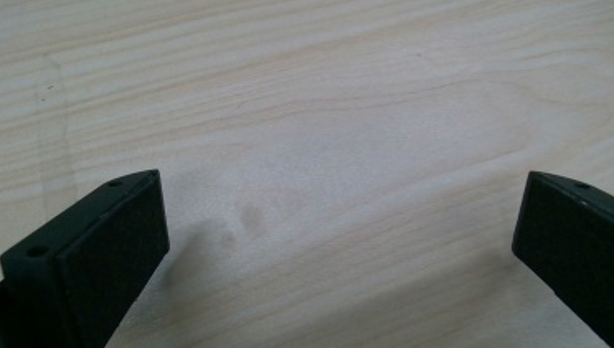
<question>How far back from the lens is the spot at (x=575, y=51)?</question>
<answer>Approx. 5.0 inches</answer>
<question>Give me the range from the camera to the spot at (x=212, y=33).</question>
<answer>Approx. 5.2 inches</answer>
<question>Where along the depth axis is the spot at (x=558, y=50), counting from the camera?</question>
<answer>Approx. 5.0 inches</answer>
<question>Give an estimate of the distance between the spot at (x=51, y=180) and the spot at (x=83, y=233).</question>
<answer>Approx. 2.5 inches</answer>
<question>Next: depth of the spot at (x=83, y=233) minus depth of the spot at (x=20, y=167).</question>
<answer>Approx. -2.0 inches</answer>
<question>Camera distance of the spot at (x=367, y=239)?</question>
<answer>Approx. 4.0 inches</answer>
